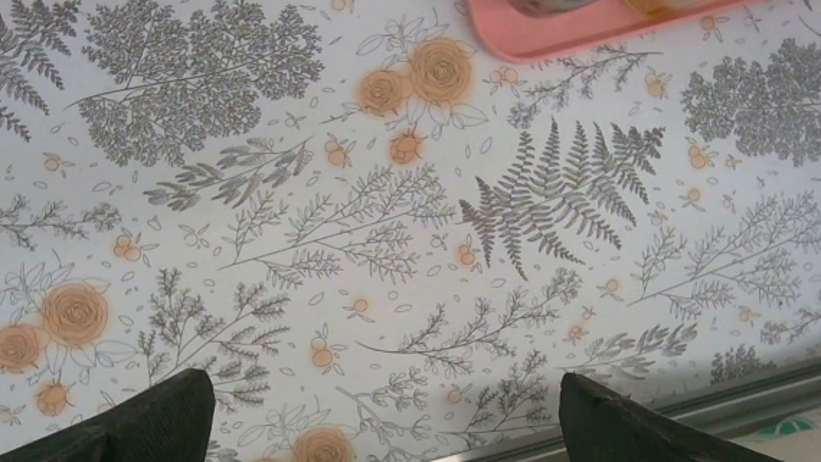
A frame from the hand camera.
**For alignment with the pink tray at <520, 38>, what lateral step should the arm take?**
3.5 inches right

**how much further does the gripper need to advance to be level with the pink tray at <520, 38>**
11.8 inches

